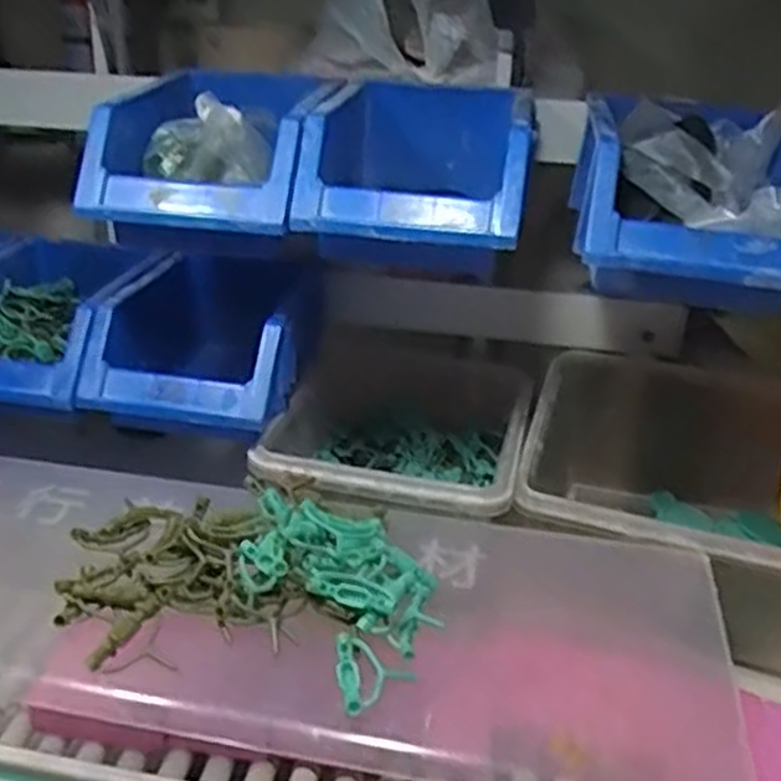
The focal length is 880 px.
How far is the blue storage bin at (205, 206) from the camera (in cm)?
53.7
